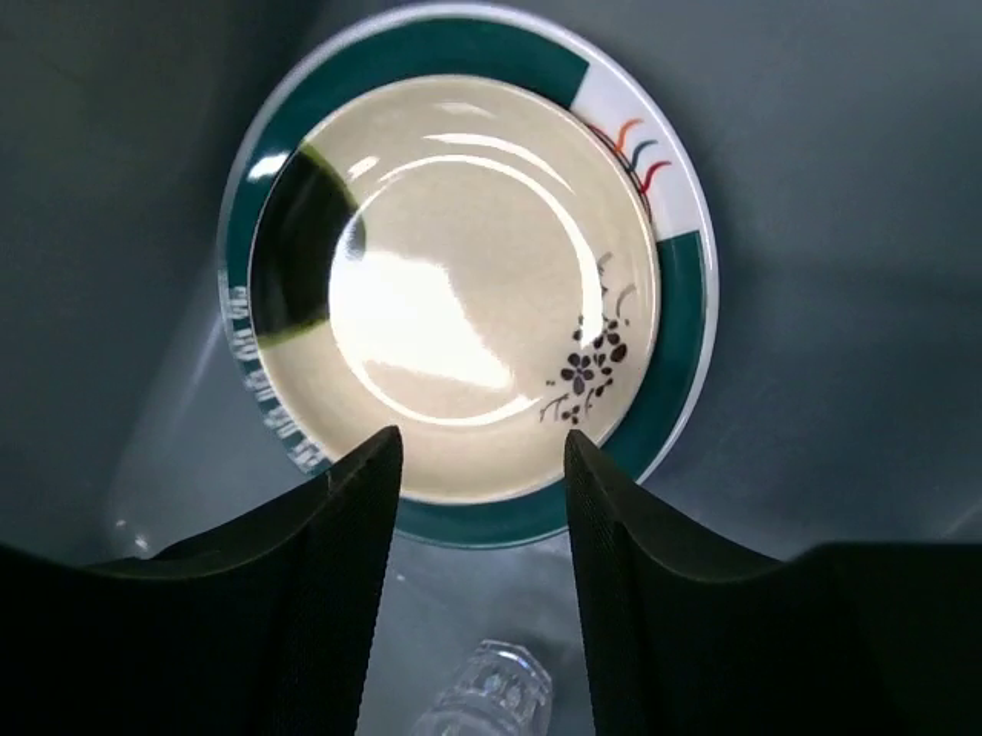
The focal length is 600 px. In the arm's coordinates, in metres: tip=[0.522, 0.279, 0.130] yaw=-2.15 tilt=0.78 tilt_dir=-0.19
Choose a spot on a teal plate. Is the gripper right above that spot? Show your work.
Teal plate: at (493, 42)
Spot straight below the gripper: (570, 379)
Error right in the picture ≈ -0.022 m
Error up in the picture ≈ 0.116 m
Picture right, in the arm's axes = (cos(yaw), sin(yaw)) = (cos(-2.15), sin(-2.15)) = (-0.547, -0.837)
Picture up, in the arm's axes = (-sin(yaw), cos(yaw)) = (0.837, -0.547)
Move = error right * picture right + error up * picture up = -0.022 * (-0.547, -0.837) + 0.116 * (0.837, -0.547) = (0.109, -0.045) m
Goal = tip + move = (0.522, 0.279) + (0.109, -0.045) = (0.631, 0.234) m
Distance to move = sqrt(0.109^2 + (-0.045)^2) = 0.118 m
Lined up (within 0.02 m)? 0.118 >= 0.02, so no
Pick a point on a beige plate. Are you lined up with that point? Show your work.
Beige plate: at (454, 276)
Spot straight below the gripper: (570, 379)
Error right in the picture ≈ -0.049 m
Error up in the picture ≈ 0.038 m
Picture right, in the arm's axes = (cos(yaw), sin(yaw)) = (cos(-2.15), sin(-2.15)) = (-0.547, -0.837)
Picture up, in the arm's axes = (-sin(yaw), cos(yaw)) = (0.837, -0.547)
Move = error right * picture right + error up * picture up = -0.049 * (-0.547, -0.837) + 0.038 * (0.837, -0.547) = (0.059, 0.020) m
Goal = tip + move = (0.522, 0.279) + (0.059, 0.020) = (0.581, 0.299) m
Distance to move = sqrt(0.059^2 + 0.020^2) = 0.062 m
Lined up (within 0.02 m)? 0.062 >= 0.02, so no
